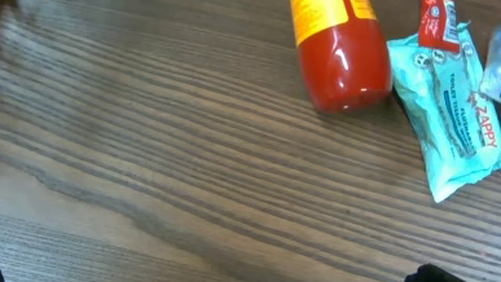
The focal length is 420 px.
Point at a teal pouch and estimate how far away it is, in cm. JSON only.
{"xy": [436, 75], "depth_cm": 31.2}
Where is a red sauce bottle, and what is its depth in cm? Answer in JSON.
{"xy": [338, 35], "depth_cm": 28.4}
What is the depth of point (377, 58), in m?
0.286
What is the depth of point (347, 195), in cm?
33.4
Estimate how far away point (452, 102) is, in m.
0.311
